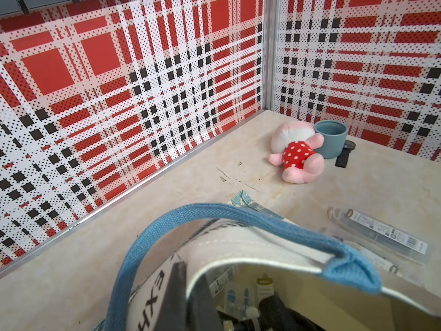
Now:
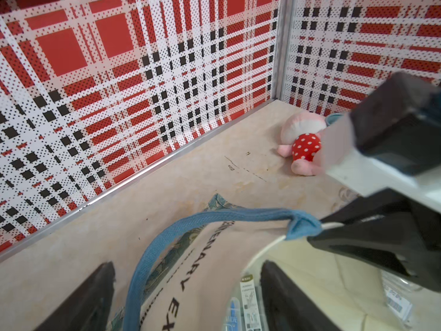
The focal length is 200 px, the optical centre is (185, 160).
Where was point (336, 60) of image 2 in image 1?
[321, 69]
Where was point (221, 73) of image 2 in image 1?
[210, 86]
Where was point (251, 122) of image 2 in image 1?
[243, 132]
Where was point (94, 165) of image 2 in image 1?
[84, 182]
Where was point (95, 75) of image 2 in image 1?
[82, 93]
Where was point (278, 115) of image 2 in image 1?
[269, 125]
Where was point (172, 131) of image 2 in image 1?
[164, 144]
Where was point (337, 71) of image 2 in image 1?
[323, 79]
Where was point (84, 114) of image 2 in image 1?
[73, 131]
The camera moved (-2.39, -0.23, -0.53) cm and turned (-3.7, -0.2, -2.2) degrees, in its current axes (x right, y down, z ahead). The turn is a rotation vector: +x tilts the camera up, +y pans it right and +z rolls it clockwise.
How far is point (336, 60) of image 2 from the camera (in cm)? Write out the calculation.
Same point in image 1: (321, 69)
Lens distortion: small, but non-square pixels can throw off triangulation
Depth by eye ≈ 62.3 cm
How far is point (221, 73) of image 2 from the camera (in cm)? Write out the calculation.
Same point in image 1: (210, 86)
Lens distortion: small, but non-square pixels can throw off triangulation
Depth by eye ≈ 66.9 cm
